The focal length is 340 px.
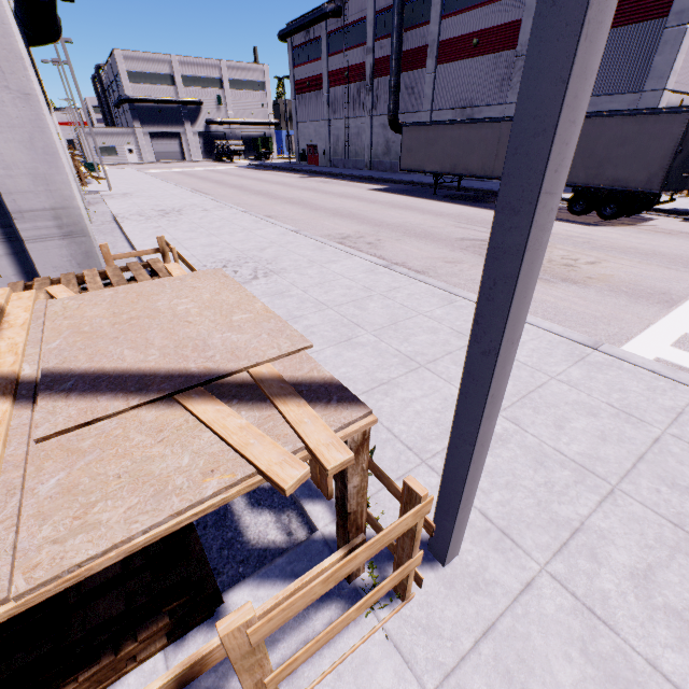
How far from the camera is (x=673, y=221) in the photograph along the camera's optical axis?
1466 centimetres

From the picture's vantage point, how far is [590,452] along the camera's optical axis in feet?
11.9

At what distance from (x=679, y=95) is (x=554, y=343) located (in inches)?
985

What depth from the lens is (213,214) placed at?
15.6m

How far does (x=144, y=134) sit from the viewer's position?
5781cm

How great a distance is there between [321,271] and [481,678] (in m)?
7.75

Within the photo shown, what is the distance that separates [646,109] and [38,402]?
19.4 meters

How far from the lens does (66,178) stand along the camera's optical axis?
552 cm

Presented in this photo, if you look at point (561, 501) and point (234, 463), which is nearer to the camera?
point (234, 463)

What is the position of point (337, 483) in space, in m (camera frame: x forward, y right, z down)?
(2.12, -0.04, 0.86)

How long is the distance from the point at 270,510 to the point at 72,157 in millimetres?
34842

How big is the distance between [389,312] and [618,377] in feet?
11.8

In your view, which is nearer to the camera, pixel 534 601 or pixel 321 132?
pixel 534 601

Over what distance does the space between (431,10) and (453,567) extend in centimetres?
3716

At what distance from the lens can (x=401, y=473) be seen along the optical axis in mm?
3418

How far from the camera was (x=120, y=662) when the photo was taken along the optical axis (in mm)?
2037

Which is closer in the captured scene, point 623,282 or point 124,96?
point 623,282

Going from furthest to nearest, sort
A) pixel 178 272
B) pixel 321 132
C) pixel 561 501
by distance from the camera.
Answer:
pixel 321 132
pixel 178 272
pixel 561 501

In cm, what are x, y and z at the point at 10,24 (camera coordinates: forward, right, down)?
(459, -445, -427)

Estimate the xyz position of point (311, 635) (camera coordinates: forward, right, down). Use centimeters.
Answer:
(230, -22, 195)

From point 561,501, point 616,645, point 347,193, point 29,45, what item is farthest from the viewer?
point 347,193

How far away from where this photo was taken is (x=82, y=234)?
5.93m

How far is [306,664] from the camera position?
85.7 inches
